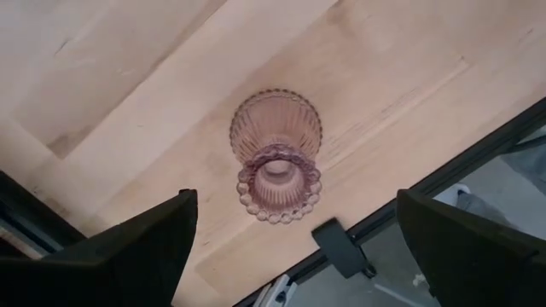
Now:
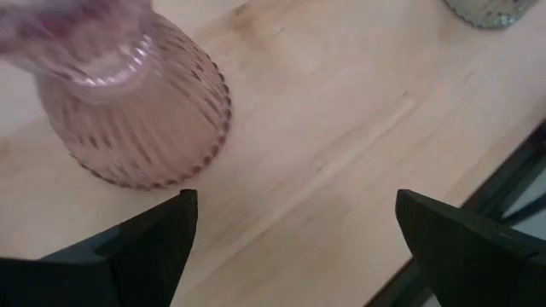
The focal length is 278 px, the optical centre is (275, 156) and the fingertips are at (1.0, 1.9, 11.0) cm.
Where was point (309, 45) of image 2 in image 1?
[388, 27]
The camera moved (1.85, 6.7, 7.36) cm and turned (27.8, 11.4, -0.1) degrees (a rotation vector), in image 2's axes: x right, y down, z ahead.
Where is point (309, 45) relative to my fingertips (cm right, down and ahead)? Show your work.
In image 1: (388, 27)
Lens distortion: small
With the camera's turn undone = (388, 27) rotated by (-27.8, -11.4, 0.1) degrees = (320, 173)
Disparity in y = 173 − 45 = 128 px
Pixels from centre = 173 − 156 = 17 px
Depth = (focal length × move down − pixels from centre × move ahead) ÷ disparity = (278 × 6.7 − 17 × 7.36) ÷ 128 = (1862.6 − 125.12) ÷ 128 = 1737.48 ÷ 128 = 13.6 cm
Right of the camera = (x − centre x) × depth ÷ focal length = (309 − 275) × 13.6 ÷ 278 = 1.7 cm
Down from the camera = (y − centre y) × depth ÷ focal length = (45 − 156) × 13.6 ÷ 278 = -5.4 cm
From the fingertips = (right, down, depth) − fingertips = (1.7, -5.4, 13.6) − (1.0, 1.9, 11.0) = (0.7, -7.3, 2.6) cm
Would the fingertips close on that exact spot? no
